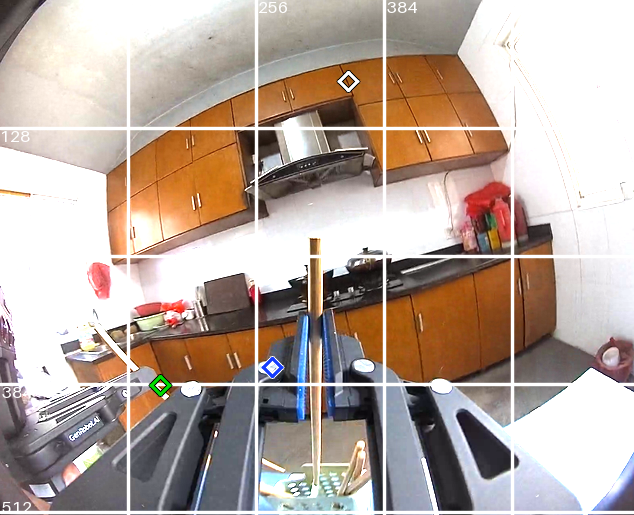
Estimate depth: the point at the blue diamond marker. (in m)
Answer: About 0.08 metres
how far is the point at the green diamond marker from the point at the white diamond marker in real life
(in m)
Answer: About 2.67 metres
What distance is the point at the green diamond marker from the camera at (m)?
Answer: About 1.45 metres
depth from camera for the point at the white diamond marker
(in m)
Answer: About 1.47 metres
